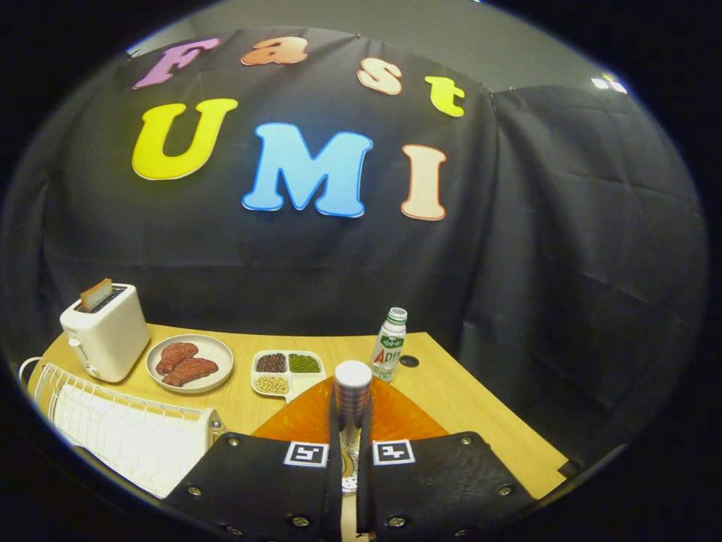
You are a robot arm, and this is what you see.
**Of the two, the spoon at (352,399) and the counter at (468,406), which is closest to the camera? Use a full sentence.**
When the spoon at (352,399) and the counter at (468,406) are compared by distance to the camera, the closer is the spoon.

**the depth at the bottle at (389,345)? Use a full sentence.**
The bottle at (389,345) sits 43.3 cm from the camera.

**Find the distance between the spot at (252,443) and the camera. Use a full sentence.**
Looking through the camera, the spot at (252,443) is about 5.9 cm away.

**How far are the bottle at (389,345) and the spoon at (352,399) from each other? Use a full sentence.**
Going straight from the bottle at (389,345) to the spoon at (352,399) covers 35.9 cm.

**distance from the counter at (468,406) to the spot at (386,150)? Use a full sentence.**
Going straight from the counter at (468,406) to the spot at (386,150) covers 84.6 cm.

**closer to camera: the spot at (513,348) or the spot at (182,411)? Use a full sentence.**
Measured from the camera, the closer of the spot at (513,348) and the spot at (182,411) is the spot at (182,411).

